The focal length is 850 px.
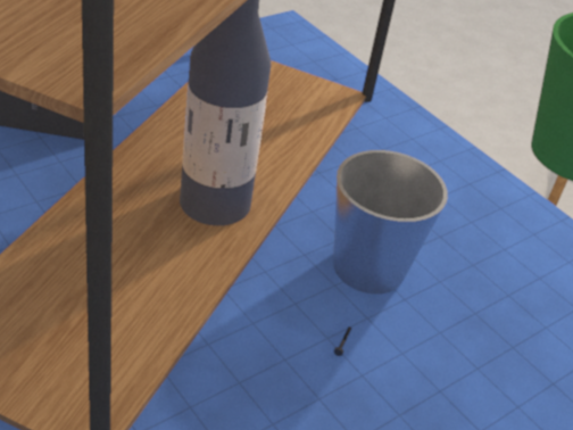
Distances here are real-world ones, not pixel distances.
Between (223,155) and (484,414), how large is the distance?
266 mm

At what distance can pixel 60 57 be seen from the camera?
382 millimetres

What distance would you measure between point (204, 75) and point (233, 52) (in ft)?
0.093

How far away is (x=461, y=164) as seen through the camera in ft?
2.680

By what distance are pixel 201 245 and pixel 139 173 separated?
101 millimetres

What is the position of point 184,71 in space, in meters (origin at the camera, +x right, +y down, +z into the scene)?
(-0.105, -0.148, 0.876)

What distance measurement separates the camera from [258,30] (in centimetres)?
60.2

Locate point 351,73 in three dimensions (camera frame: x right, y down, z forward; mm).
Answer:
(70, -152, 917)

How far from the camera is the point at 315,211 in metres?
0.735

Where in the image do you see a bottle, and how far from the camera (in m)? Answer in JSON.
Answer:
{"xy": [225, 117], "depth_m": 0.624}

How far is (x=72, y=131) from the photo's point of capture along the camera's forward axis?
760 mm

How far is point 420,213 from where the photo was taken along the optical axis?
66.8 centimetres

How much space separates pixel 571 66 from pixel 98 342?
30.0 centimetres

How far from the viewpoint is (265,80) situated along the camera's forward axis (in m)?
0.622

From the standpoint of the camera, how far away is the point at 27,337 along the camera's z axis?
0.582 meters
